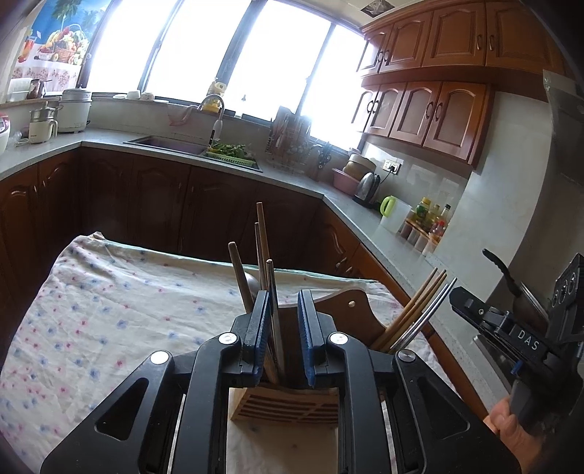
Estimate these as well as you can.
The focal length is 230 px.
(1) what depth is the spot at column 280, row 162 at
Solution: 57.8 in
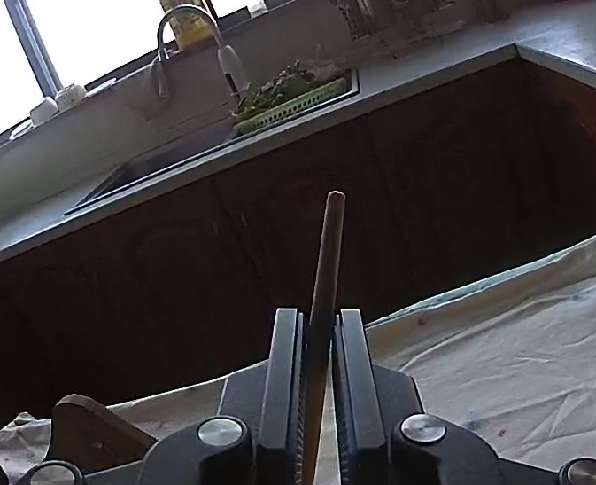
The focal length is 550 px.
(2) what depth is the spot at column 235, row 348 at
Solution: 54.0 in
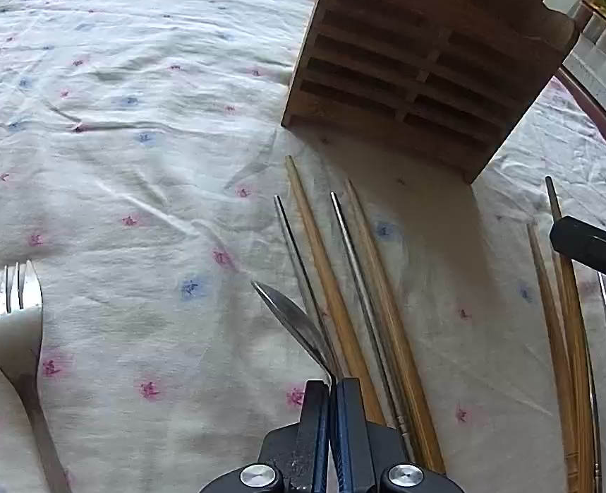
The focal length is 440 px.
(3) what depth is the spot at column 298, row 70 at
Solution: 9.4 in
